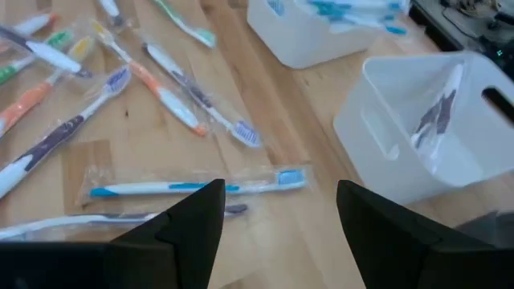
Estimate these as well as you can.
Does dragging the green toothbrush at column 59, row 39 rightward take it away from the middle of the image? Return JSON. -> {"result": "no"}
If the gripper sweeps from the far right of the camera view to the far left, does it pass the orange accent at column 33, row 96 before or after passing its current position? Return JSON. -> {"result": "after"}
